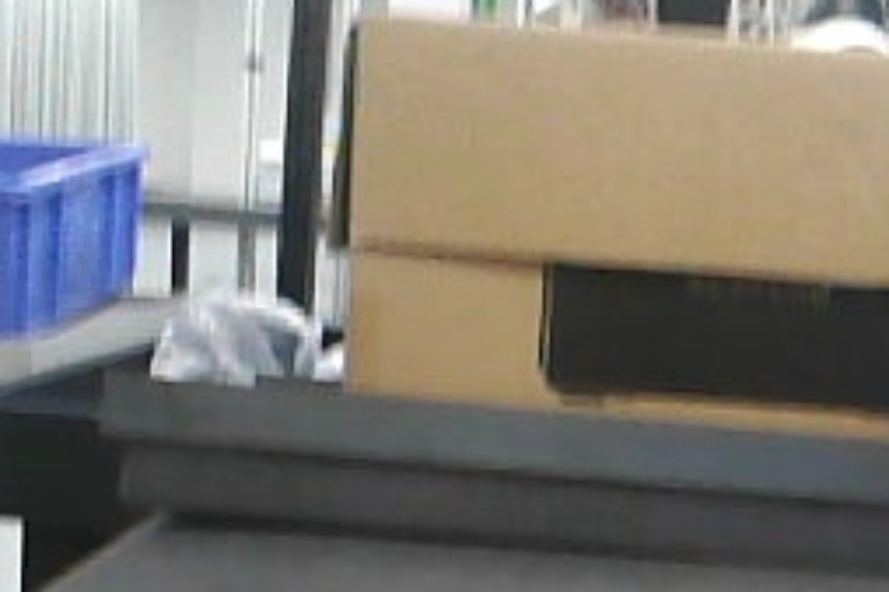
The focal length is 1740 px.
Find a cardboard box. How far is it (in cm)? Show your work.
Position in the image: (631, 225)
Endpoints: (745, 421), (773, 51)
Apparent size = √((773 − 745)² + (421 − 51)²) = 371 px
True size ≈ 21.0 cm
Distance from the camera = focal length × true size ÷ apparent size = 1740 × 21.0 ÷ 371 = 98.5 cm
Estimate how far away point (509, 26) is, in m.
1.003
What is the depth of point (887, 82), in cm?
96.5
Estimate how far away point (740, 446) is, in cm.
96.7
